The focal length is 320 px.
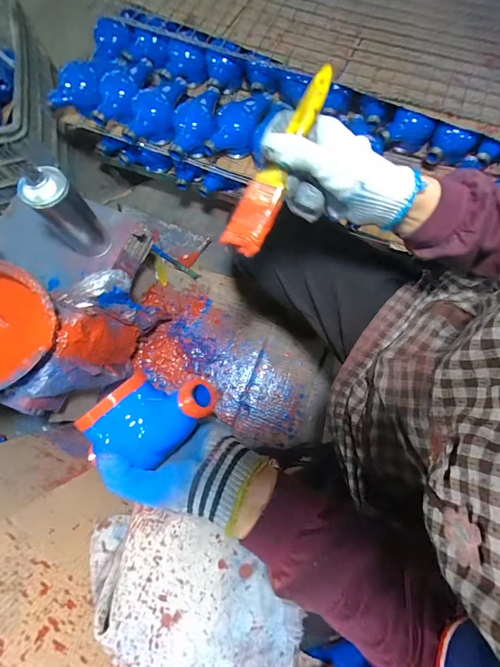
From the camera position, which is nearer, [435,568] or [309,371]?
[435,568]

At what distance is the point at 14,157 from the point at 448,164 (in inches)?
38.68

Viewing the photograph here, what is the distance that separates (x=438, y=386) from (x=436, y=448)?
2.31 inches

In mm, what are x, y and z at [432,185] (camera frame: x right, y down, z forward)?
(165, -134, 280)

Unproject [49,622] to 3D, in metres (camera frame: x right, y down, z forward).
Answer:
(-0.205, 0.296, 0.359)

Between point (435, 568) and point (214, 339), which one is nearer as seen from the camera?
point (435, 568)

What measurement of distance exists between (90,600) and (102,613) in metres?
0.080

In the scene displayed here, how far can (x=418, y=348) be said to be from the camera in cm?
38.7

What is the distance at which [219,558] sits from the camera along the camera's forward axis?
1.132 feet

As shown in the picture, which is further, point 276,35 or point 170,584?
point 276,35

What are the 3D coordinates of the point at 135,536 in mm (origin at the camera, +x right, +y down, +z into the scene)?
(-129, 228, 386)

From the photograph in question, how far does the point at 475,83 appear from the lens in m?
0.617

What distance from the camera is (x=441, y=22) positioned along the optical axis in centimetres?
66.2

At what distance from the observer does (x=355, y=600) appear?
0.872 ft

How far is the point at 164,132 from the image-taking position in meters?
0.652

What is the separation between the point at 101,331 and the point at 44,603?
37.6 cm

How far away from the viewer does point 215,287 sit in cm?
83.6

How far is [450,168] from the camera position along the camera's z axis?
26.99 inches

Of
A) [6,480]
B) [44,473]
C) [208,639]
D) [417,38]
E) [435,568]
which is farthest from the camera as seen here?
[417,38]

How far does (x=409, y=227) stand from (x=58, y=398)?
22.66 inches

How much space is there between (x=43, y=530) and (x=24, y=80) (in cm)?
91.4

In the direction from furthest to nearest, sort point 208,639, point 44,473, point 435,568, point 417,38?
1. point 417,38
2. point 44,473
3. point 208,639
4. point 435,568

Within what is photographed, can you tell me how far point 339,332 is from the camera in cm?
47.8
